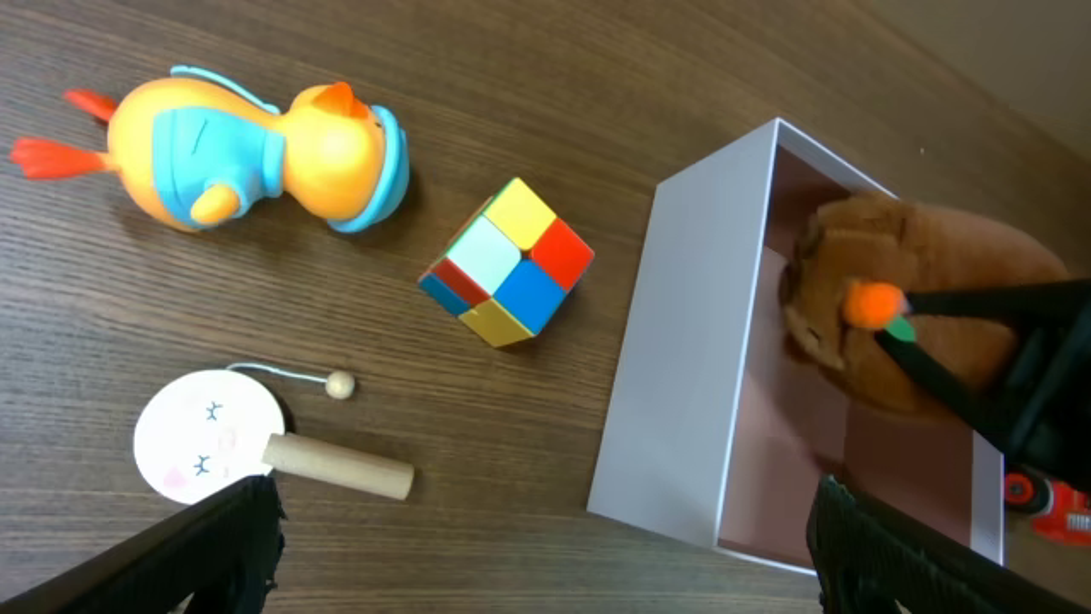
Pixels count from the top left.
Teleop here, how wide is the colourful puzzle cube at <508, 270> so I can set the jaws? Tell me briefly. Probably around 5.0 cm.
